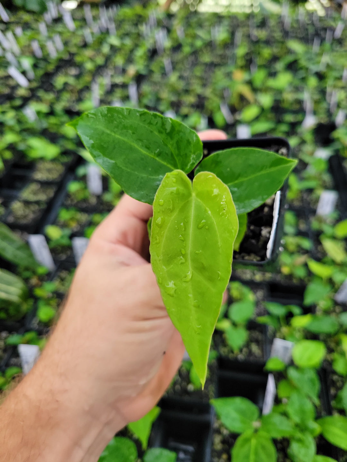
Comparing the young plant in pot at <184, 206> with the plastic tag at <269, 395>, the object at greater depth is the plastic tag.
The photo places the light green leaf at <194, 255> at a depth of 9 inches.
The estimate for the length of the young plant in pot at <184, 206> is 6 inches.
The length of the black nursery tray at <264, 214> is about 4 inches.
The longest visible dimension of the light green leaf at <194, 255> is 4 inches.
